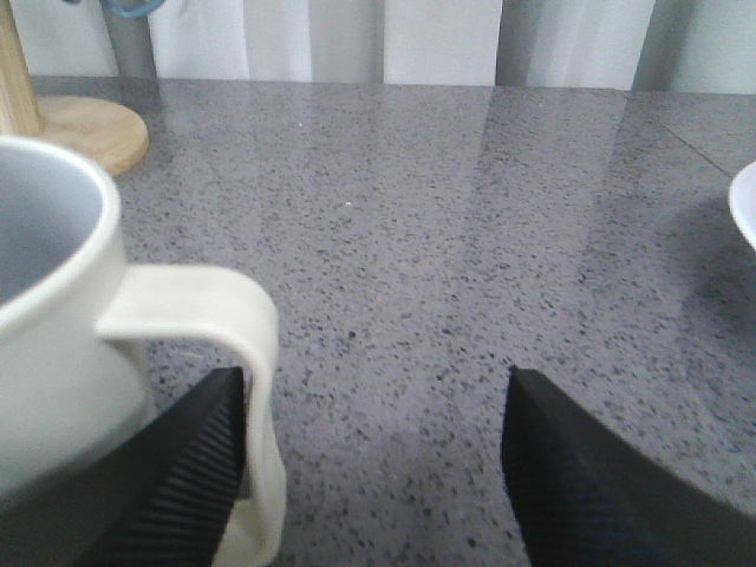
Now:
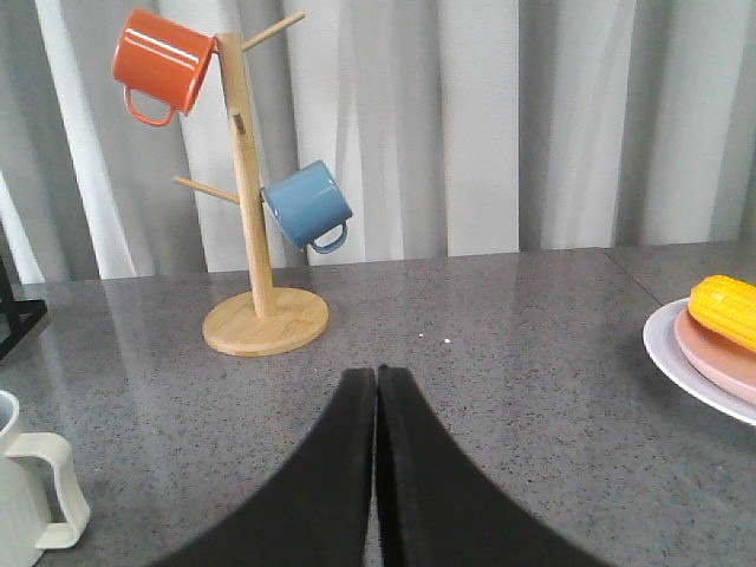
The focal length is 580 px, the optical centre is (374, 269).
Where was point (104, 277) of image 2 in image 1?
out of view
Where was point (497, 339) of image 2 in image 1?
[441, 207]
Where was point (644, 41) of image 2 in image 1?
out of view
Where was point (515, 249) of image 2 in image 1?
[488, 83]
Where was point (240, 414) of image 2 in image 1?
out of view
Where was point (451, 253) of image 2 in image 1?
[389, 79]
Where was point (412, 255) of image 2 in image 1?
[327, 77]
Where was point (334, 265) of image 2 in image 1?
[197, 79]
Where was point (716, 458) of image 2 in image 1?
out of view
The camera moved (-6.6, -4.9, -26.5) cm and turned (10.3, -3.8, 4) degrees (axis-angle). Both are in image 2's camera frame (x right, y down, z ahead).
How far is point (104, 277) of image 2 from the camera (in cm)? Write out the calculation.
Match in image 1: out of view, so can't triangulate
Depth ≈ 76.5 cm
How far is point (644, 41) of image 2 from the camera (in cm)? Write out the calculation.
Match in image 1: out of view, so can't triangulate
Depth ≈ 69.0 cm
